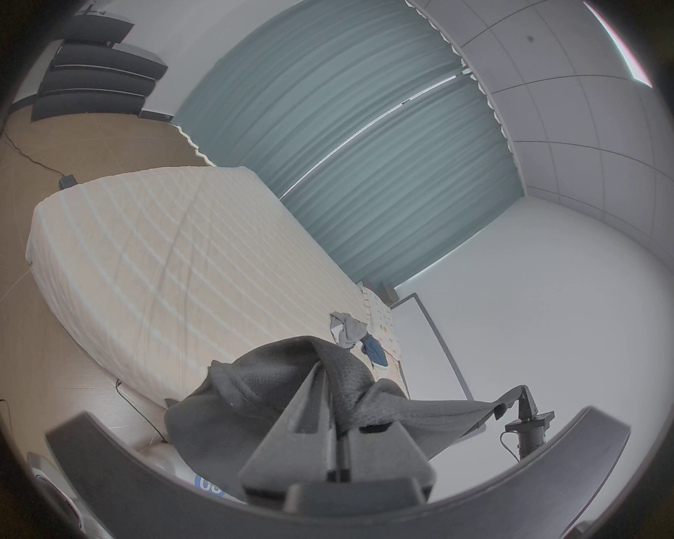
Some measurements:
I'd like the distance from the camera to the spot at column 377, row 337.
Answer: About 133.5 cm.
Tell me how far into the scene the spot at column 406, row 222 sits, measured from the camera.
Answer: About 186.3 cm.
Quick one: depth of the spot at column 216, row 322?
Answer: About 44.6 cm.
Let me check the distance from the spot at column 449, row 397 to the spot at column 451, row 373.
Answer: About 17.6 cm.
